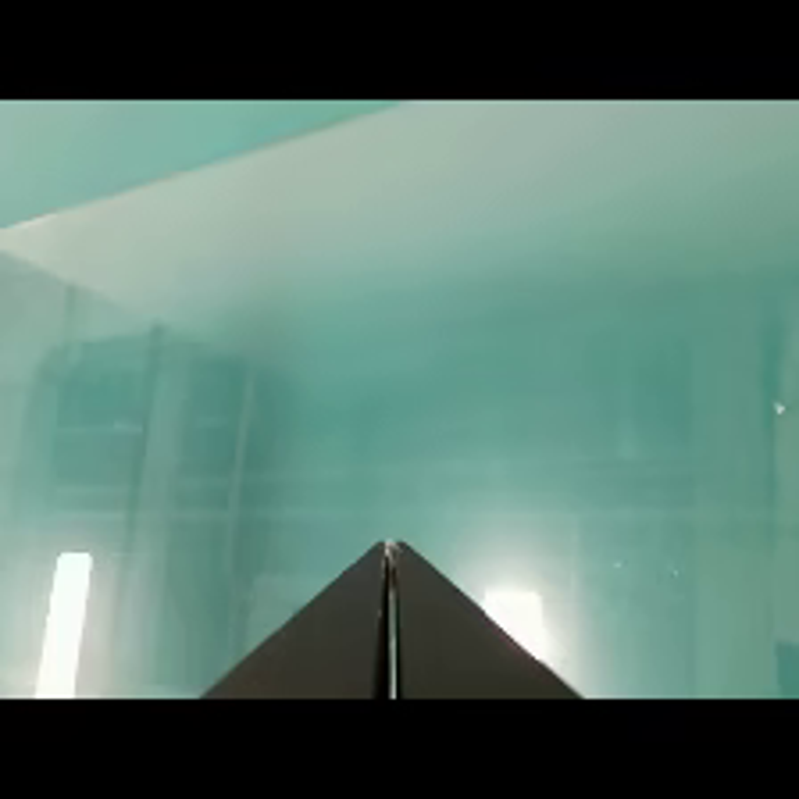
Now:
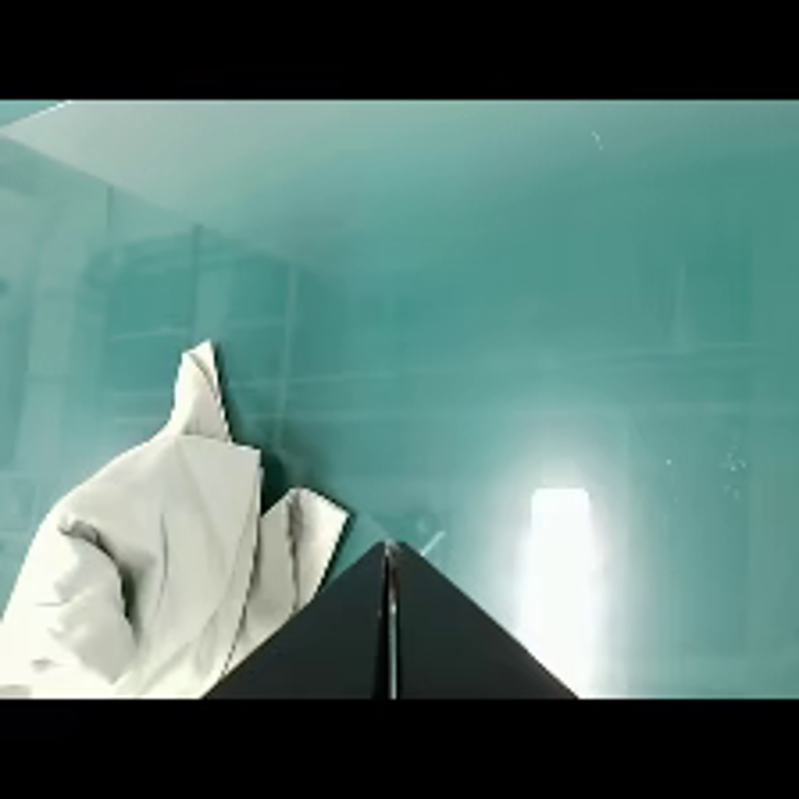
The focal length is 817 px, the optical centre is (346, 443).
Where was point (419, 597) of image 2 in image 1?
on the gripper
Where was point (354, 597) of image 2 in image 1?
on the gripper
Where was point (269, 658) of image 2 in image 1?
on the gripper
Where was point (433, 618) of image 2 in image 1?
on the gripper
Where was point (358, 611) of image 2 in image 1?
on the gripper
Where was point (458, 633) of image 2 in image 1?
on the gripper
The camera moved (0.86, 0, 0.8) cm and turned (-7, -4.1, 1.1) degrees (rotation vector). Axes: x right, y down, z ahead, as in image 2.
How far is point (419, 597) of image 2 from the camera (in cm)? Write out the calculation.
In image 1: it moves with the camera, so can't triangulate
Depth by eye ≈ 13.6 cm
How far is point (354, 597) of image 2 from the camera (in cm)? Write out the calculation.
In image 1: it moves with the camera, so can't triangulate
Depth by eye ≈ 13.7 cm
